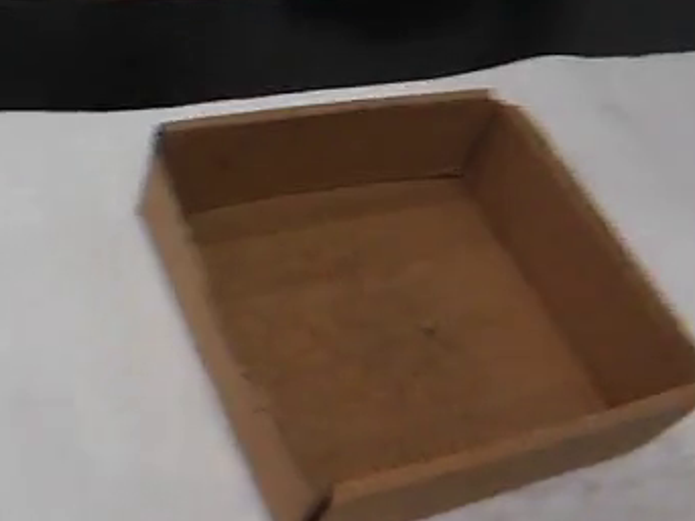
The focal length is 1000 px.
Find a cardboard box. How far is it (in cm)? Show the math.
Position in the image: (425, 326)
Edge pixels: (351, 104), (506, 489)
Span in pixels = √((506 − 351)² + (489 − 104)²) = 415 px
True span ≈ 15.5 cm
Depth = focal length × true span / span in pixels = 1000 × 15.5 / 415 = 37.3 cm
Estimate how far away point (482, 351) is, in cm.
37.6
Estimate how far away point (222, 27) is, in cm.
45.8
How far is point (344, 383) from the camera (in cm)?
34.9
